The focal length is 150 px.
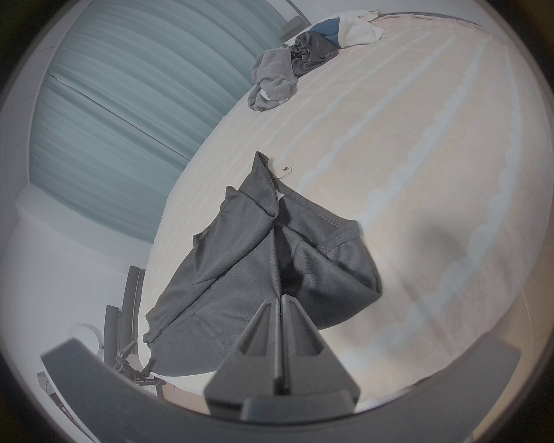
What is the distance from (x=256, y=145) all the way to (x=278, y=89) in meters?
0.158

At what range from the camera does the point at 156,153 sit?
1189 mm

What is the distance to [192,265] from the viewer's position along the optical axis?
0.813ft

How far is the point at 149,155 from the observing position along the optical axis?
117.2 centimetres

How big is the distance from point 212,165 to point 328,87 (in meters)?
0.403

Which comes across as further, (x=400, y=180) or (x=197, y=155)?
(x=197, y=155)

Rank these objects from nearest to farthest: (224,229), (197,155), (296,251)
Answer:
(296,251) → (224,229) → (197,155)

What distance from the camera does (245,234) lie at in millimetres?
166

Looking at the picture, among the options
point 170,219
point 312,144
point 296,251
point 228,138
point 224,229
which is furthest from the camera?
point 170,219

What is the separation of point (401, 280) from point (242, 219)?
7.11 inches

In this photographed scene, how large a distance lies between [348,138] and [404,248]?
0.420 ft

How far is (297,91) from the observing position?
290mm

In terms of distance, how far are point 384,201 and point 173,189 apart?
1421 mm

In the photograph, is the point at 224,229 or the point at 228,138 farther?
the point at 228,138

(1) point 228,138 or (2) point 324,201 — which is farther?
(1) point 228,138

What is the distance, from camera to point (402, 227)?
0.084 m

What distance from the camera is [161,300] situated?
0.302 m

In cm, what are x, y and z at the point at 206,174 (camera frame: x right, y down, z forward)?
(-23.6, -16.2, 46.4)

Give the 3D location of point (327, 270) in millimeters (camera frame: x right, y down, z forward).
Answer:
(35, 33, 97)

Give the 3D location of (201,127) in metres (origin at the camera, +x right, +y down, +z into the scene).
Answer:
(-0.728, -0.908, 1.201)

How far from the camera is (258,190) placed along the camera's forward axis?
196 mm

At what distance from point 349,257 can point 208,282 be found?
18.8cm

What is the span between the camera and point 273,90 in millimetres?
282
